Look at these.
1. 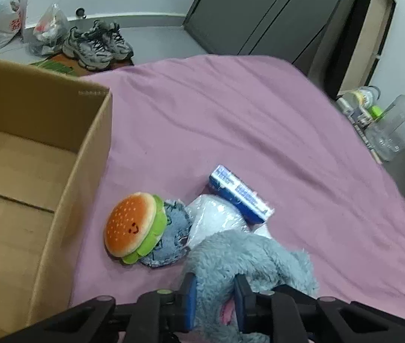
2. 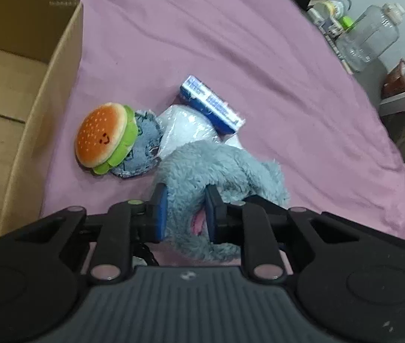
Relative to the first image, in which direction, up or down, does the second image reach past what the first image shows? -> down
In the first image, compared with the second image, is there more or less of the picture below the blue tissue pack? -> less
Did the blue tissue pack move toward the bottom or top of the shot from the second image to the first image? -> bottom
